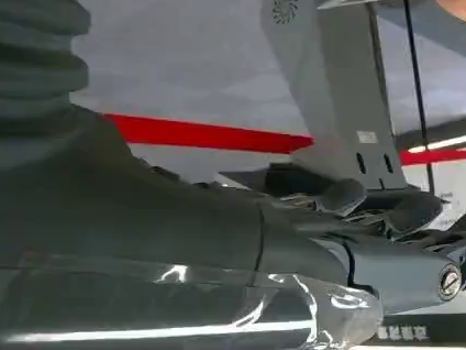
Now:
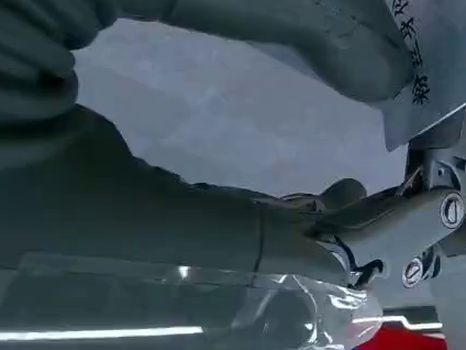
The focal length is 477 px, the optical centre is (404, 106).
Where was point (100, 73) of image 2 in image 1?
out of view
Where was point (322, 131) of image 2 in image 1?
out of view
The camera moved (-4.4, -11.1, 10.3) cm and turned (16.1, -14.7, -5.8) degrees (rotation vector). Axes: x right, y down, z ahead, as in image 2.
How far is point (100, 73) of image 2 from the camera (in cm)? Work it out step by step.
Match in image 1: out of view, so can't triangulate
Estimated depth ≈ 172.1 cm
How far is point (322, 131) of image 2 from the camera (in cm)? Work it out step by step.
Match in image 1: out of view, so can't triangulate
Estimated depth ≈ 207.0 cm
